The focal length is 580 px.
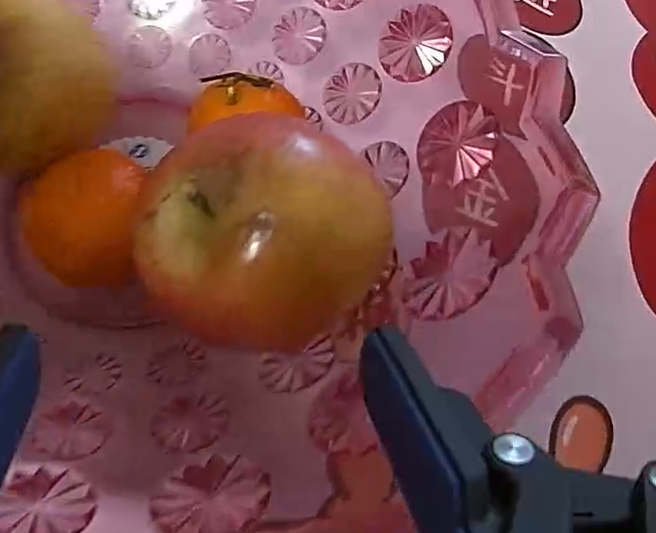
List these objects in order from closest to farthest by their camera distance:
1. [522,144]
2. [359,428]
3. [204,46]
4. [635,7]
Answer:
1. [359,428]
2. [522,144]
3. [204,46]
4. [635,7]

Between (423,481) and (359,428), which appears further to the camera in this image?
(359,428)

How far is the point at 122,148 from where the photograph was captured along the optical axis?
0.20 metres

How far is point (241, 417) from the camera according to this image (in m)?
0.15

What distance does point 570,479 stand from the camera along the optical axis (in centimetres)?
8.3

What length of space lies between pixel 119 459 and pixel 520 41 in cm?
16.5

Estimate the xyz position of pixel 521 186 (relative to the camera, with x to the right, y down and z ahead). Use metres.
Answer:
(0.053, -0.020, 0.150)

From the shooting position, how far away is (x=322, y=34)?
20.5 centimetres

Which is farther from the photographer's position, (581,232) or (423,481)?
(581,232)

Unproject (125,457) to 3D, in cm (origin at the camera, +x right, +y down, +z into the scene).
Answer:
(-5.1, 5.2, 13.9)

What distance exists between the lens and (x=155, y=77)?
218mm

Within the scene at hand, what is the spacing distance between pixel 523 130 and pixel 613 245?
0.305ft

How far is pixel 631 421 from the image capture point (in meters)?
0.19

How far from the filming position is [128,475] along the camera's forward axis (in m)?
0.13

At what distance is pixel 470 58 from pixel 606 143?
0.341 ft

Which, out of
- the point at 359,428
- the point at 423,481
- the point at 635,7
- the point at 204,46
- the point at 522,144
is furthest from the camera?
the point at 635,7

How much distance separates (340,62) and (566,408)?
5.92 inches

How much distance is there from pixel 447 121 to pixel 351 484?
114mm

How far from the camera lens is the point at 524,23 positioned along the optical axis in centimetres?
26.0

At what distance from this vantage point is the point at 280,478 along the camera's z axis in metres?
0.13

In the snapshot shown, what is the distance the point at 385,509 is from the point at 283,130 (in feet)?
0.30

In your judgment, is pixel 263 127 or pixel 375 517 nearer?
pixel 375 517

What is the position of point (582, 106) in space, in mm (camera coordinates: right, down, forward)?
(121, -68, 242)
